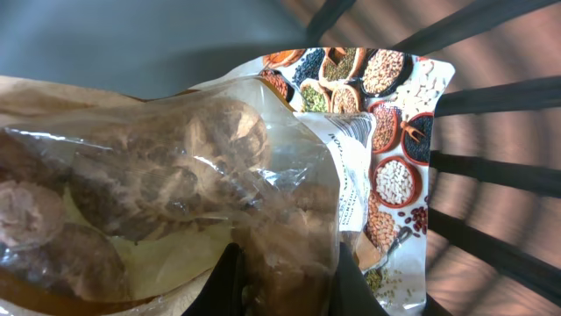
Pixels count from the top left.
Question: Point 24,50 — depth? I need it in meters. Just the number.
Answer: 0.169

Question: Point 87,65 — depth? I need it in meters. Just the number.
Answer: 0.178

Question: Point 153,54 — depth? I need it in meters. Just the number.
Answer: 0.183

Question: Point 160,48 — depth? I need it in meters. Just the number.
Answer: 0.183

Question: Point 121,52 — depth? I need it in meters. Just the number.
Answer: 0.179

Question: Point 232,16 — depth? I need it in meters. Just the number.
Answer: 0.189

